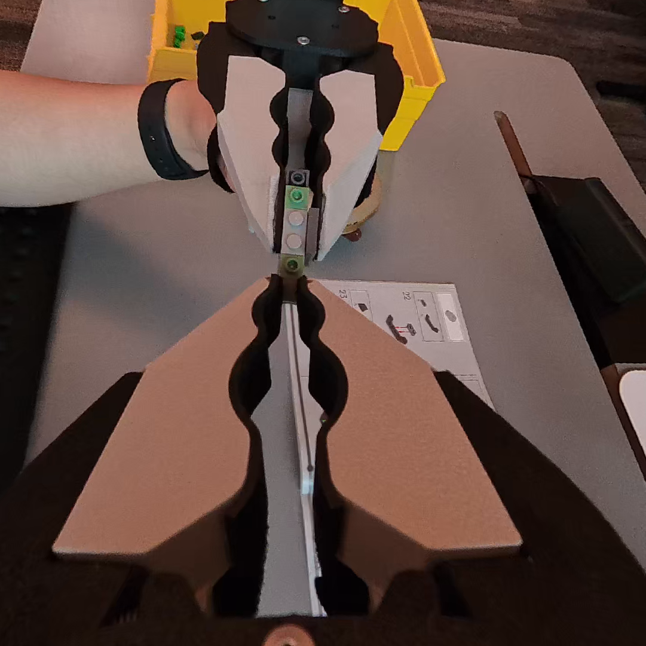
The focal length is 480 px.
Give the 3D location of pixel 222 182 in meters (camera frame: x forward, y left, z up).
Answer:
(0.230, 0.049, 0.068)

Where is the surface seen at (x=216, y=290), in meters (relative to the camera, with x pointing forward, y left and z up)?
(0.428, 0.098, 0.031)

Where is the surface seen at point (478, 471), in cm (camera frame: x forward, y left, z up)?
(7.7, -2.4, -2.3)

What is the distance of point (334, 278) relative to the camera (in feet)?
1.526

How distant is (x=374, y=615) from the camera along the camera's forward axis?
2.23 inches

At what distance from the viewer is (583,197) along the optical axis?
53.8 cm

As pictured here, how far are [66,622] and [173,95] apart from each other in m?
0.325

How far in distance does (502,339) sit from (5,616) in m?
0.469

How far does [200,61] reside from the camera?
0.666ft

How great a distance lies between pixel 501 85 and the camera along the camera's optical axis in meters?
0.700

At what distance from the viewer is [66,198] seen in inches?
14.22

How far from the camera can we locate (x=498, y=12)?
2.343 meters

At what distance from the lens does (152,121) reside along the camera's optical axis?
0.313 metres

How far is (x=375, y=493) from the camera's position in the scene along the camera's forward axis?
0.238ft

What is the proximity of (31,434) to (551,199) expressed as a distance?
1.922 feet
